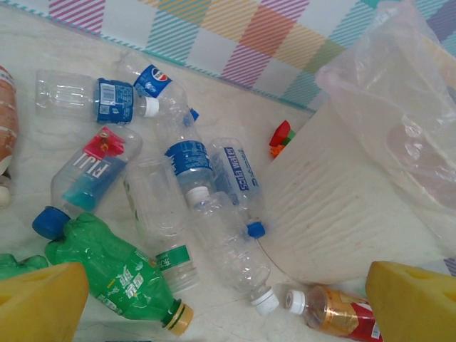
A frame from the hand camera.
Query: To open up the sideways distance to the green bottle at (x=15, y=265), should the arm shift left or right as seen by the wrist camera?
Result: Right.
Query: Sliding the brown bottle at (x=331, y=314) straight sideways in the image until it meets the green bottle at (x=15, y=265), which direction would it travel: left or right?
Result: Left.
Query: Suppose a depth sensor read the green bottle at (x=15, y=265) as exactly as far away as the brown bottle at (x=331, y=314), and the reading for the brown bottle at (x=331, y=314) was accurate. Was the reading for the green bottle at (x=15, y=265) too high or too low?
Result: Too high.
Query: If this photo were converted to a disparity image with closer points shown lighter, which would be lighter, the green bottle at (x=15, y=265) or the brown bottle at (x=331, y=314)?
Result: The green bottle.
